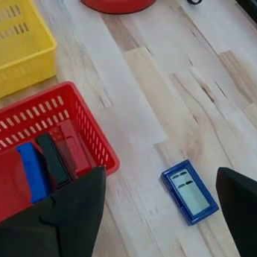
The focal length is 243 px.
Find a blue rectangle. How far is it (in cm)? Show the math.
Pixel: (190, 192)
Opposite edges: (174, 166), (204, 218)
Apparent span = sqrt((204 - 174)**2 + (218 - 166)**2) = 60 px
Actual span ~ 6.1 cm
Distance from the camera = focal length * actual span / apparent span = 243 * 6.1 / 60 = 24.7 cm
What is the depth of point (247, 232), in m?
0.082
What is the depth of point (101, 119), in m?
0.305
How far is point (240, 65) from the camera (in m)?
0.353
